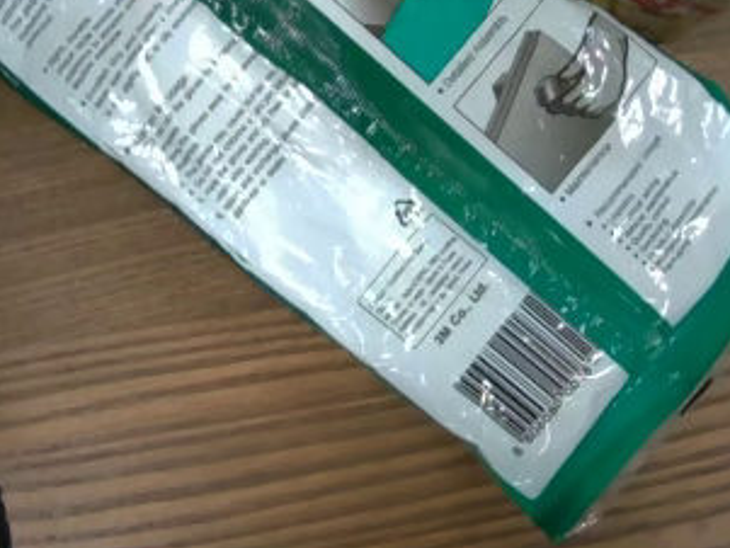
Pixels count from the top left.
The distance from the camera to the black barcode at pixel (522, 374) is 9.1 in.
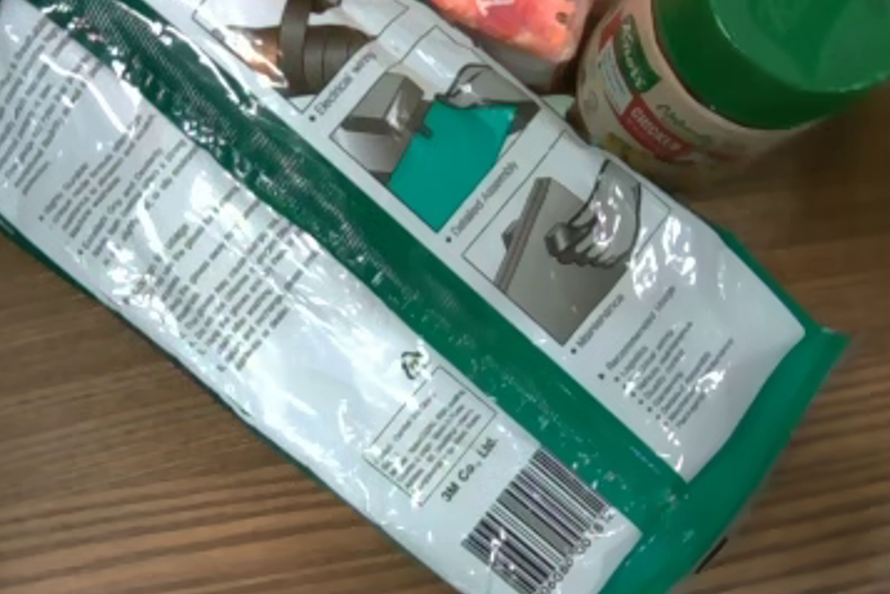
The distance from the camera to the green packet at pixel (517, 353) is 8.8 in.
